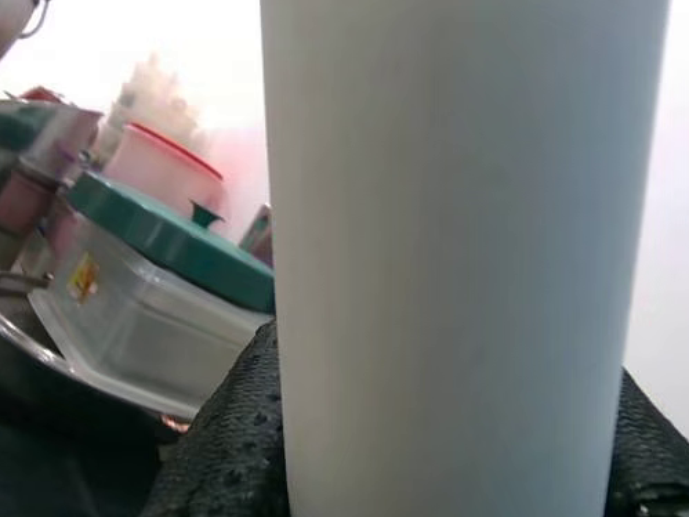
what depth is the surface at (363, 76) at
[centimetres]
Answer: It's roughly 5.4 cm from the lens.
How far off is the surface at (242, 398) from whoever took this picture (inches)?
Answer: Approximately 2.7 in.
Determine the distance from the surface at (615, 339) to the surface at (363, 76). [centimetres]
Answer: About 3.8 cm apart.
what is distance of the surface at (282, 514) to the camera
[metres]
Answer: Somewhere near 0.060 m.
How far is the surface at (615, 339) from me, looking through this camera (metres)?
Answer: The depth is 0.060 m.
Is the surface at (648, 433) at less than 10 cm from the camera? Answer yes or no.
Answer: yes
